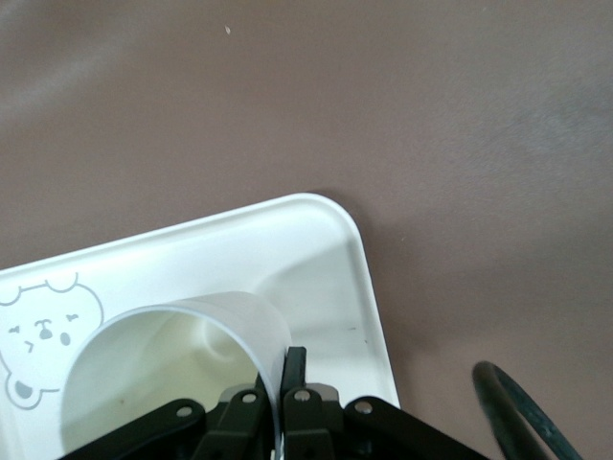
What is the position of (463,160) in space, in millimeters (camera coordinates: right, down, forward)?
(85, -39, 203)

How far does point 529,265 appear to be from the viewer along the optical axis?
200mm

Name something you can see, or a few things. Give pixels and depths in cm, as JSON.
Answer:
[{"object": "tray", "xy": [316, 259], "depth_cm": 21.9}]

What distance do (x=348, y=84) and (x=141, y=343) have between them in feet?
0.56

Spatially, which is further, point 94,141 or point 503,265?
point 94,141

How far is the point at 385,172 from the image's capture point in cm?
21.2

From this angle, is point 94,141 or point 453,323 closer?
point 453,323

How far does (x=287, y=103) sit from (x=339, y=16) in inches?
2.24

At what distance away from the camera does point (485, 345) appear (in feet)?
0.68

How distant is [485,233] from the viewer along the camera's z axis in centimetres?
20.3

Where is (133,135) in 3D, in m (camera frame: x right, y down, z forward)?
(-0.116, -0.063, 0.244)

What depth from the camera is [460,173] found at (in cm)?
20.4

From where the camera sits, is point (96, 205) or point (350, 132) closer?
point (350, 132)

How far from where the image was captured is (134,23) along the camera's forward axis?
9.38 inches

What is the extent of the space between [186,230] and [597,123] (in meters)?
0.24

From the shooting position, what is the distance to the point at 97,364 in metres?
0.14

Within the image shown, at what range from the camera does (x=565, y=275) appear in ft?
0.64

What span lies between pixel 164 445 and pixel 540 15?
250 mm
